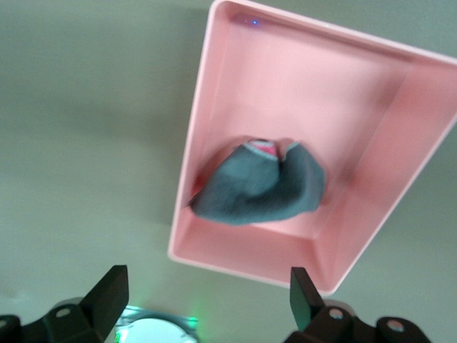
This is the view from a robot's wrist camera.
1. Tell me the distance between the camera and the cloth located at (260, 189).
~15.1 inches
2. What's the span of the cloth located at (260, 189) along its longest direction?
~6.9 inches
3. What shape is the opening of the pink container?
It is a rectangle with rounded corners.
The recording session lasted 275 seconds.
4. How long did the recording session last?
275 seconds
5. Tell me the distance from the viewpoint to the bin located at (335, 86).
~13.5 inches
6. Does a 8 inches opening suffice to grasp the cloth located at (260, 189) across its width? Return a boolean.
true
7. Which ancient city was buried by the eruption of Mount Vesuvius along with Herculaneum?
The city of Pompeii was buried by the eruption in 79 AD.
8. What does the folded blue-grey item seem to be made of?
Soft fabric
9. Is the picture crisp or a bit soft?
A bit soft
